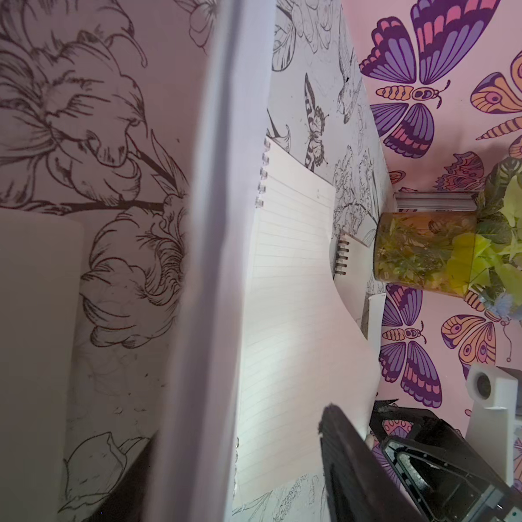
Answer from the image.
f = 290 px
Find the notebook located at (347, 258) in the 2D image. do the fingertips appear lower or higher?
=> lower
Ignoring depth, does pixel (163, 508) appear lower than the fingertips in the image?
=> yes
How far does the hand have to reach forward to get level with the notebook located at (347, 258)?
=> 12.4in
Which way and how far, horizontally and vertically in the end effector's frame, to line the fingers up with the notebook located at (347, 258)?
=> 5.0in right; 4.2in down
